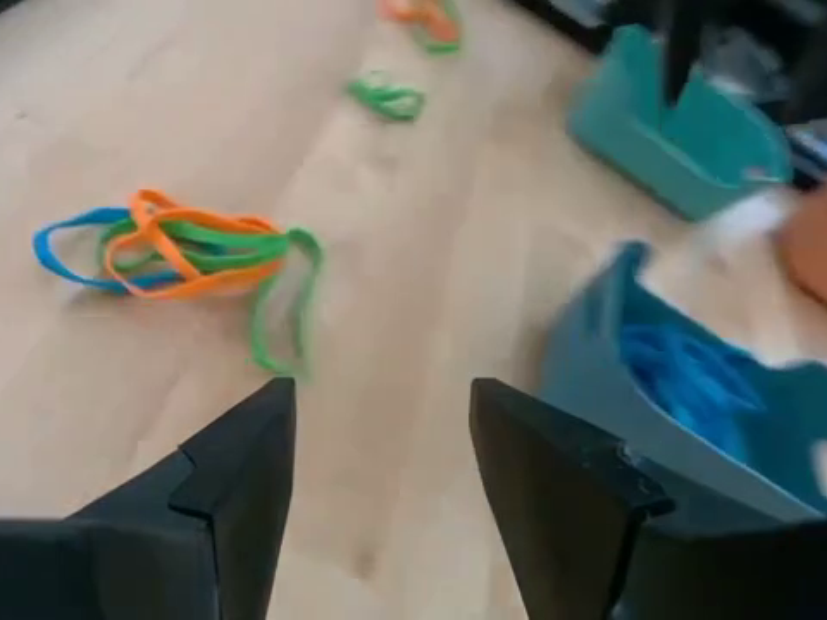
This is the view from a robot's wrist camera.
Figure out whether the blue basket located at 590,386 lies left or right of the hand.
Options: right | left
right
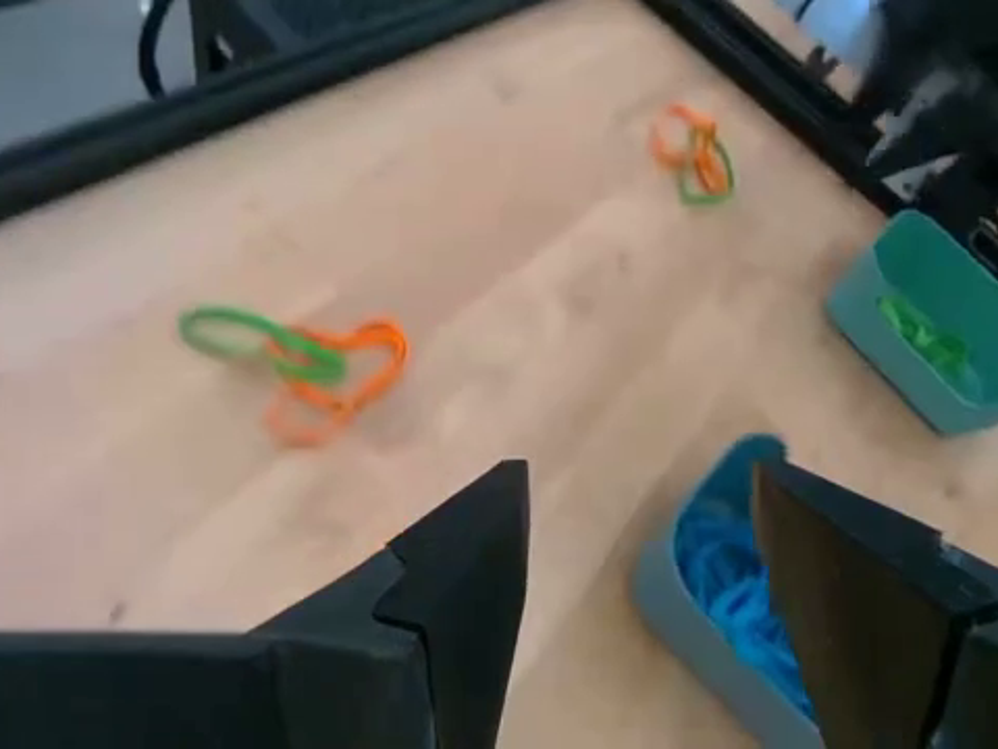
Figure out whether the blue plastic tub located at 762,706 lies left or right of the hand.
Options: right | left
right
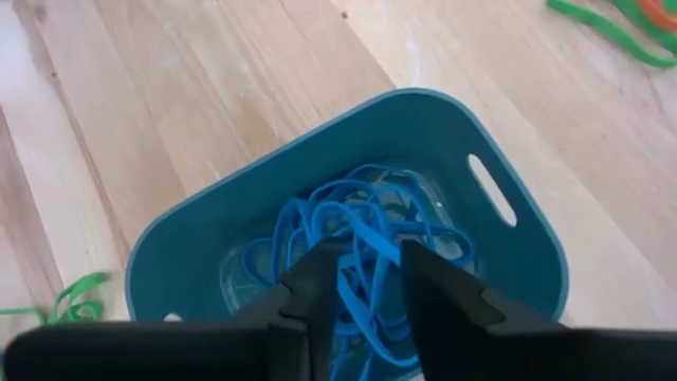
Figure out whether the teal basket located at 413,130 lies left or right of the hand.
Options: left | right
right
